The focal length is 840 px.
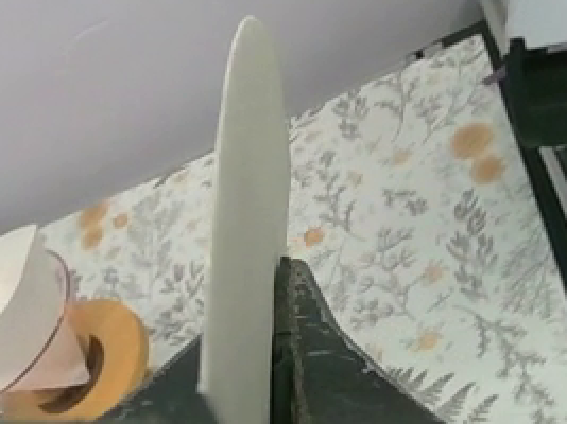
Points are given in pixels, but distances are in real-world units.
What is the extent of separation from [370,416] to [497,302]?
0.557m

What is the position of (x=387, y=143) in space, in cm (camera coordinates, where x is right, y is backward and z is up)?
(9.7, -77.8, 6.5)

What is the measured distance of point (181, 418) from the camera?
0.081 m

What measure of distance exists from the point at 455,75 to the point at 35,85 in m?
0.455

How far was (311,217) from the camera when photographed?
0.771m

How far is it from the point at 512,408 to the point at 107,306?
292mm

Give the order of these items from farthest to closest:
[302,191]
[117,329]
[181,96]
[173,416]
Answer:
[181,96], [302,191], [117,329], [173,416]

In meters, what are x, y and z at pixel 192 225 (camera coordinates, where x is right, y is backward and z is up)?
(-0.093, -0.852, -0.014)

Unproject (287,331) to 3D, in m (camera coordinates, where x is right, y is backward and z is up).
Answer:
(0.001, -0.110, -0.016)

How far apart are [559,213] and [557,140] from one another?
110 millimetres

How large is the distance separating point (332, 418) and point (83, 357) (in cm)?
52.8

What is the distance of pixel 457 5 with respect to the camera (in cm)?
86.7

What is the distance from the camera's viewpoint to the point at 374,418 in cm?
8.2

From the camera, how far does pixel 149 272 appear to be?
0.840 metres

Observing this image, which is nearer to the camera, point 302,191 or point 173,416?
point 173,416

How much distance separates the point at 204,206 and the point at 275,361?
29.97 inches

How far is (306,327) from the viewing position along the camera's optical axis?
0.112m

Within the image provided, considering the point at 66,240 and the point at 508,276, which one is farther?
the point at 66,240

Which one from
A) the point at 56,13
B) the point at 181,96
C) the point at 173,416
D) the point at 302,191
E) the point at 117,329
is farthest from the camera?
the point at 181,96

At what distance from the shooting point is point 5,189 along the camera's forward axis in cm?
101.9

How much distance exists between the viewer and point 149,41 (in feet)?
2.881

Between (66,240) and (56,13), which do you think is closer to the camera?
(56,13)

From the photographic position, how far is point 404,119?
30.96 inches
